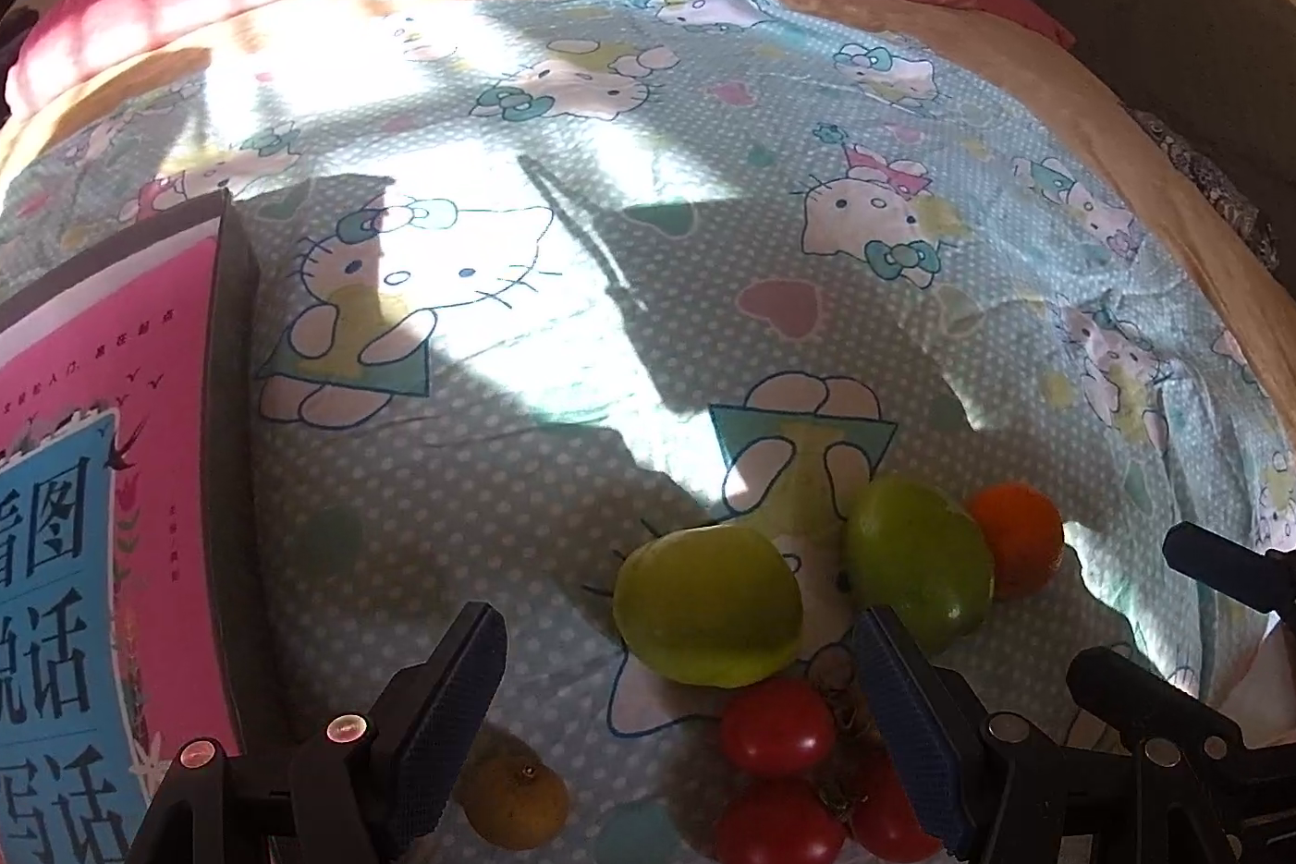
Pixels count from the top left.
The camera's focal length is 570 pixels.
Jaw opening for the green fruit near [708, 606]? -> roughly 4.3 cm
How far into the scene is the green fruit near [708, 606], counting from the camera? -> roughly 12.0 cm
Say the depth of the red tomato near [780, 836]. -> roughly 10.7 cm
